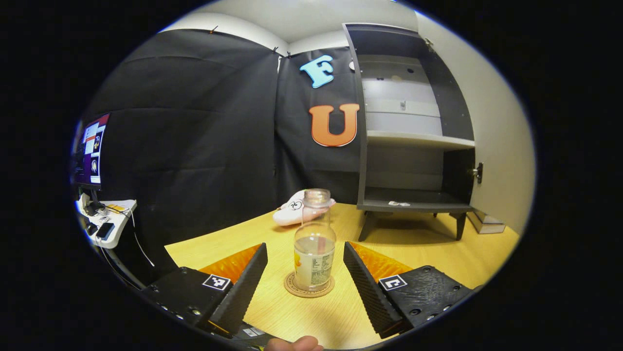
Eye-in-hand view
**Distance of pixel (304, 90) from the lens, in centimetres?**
About 87.3 cm

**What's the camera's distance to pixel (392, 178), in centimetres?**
About 55.7 cm

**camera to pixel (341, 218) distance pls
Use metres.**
About 0.609 m

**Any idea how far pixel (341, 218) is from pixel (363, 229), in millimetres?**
About 188 mm

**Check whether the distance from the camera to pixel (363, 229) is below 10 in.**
No

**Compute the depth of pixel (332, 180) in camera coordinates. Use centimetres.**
About 83.6 cm

